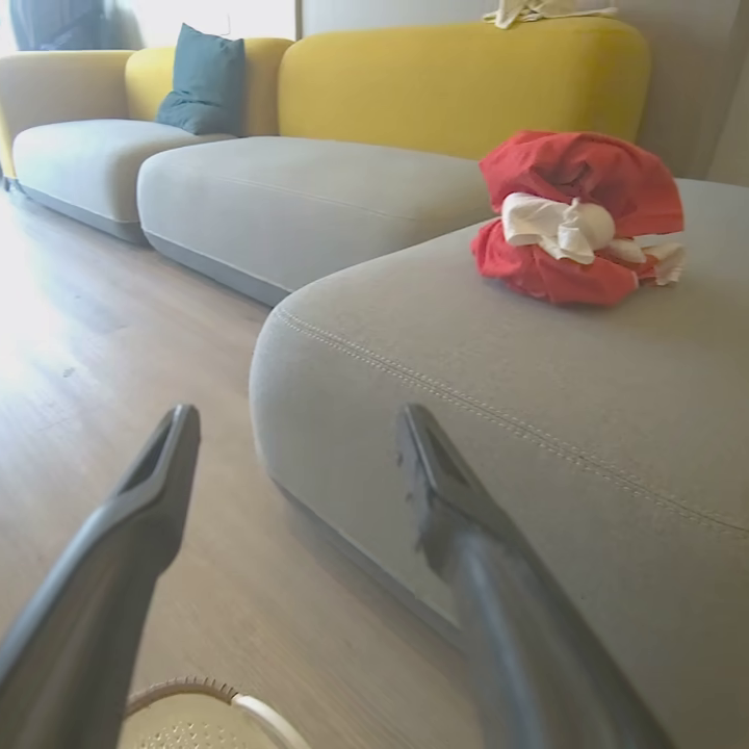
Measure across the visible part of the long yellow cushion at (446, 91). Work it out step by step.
Actual span ≈ 103.1 cm
Opposite edges: (279, 98), (648, 83)
Span in pixels = sqrt((648 - 279)^2 + (98 - 83)^2) = 369 px
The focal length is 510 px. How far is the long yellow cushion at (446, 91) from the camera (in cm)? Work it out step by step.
Distance = focal length * actual span / span in pixels = 510 * 103.1 / 369 = 142.5 cm
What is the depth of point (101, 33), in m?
2.788
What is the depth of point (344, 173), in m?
1.078
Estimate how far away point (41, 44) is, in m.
2.802
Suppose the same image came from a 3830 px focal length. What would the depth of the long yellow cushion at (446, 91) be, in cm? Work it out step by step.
Distance = focal length * actual span / span in pixels = 3830 * 103.1 / 369 = 1070.1 cm
